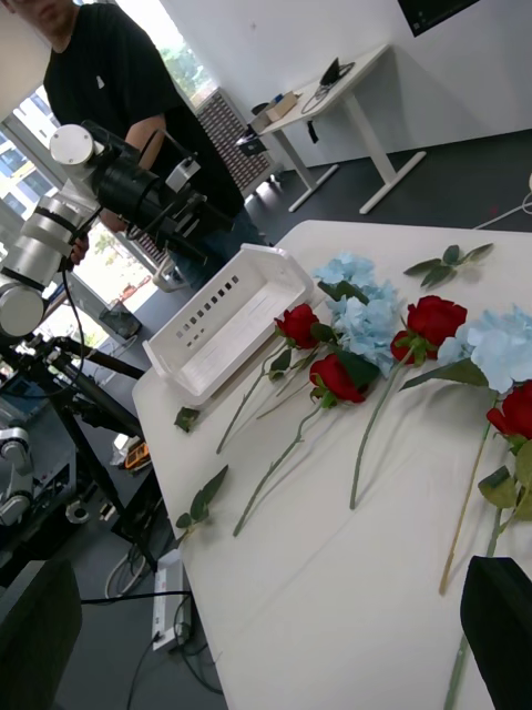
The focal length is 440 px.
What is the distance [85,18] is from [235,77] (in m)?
3.19

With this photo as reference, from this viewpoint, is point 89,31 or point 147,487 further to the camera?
point 147,487

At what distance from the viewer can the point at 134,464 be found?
2133 mm

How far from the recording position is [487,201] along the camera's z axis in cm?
212.3

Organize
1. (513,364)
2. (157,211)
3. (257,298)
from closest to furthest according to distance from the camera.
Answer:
(513,364)
(157,211)
(257,298)

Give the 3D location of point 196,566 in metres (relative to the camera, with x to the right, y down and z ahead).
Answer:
(-0.093, 0.305, 0.631)

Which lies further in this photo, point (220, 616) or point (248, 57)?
point (248, 57)

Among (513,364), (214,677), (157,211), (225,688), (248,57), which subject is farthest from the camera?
(248,57)

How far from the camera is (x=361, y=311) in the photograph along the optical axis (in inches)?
25.29

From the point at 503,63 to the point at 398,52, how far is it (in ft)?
2.06

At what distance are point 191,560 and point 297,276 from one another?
22.59 inches

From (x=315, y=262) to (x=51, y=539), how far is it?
88.86 inches

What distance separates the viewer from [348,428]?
624 millimetres

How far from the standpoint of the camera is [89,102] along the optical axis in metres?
1.23

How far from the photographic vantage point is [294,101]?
298.1 cm

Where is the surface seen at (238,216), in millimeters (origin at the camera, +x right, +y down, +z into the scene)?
(-75, -482, 1501)

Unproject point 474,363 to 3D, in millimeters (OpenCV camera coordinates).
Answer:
(219, 7, 444)

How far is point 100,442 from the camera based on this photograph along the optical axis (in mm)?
2824

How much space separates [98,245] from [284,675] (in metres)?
4.74

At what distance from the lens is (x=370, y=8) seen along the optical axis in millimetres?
2363

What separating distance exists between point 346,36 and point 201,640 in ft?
10.56

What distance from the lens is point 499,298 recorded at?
2.006ft
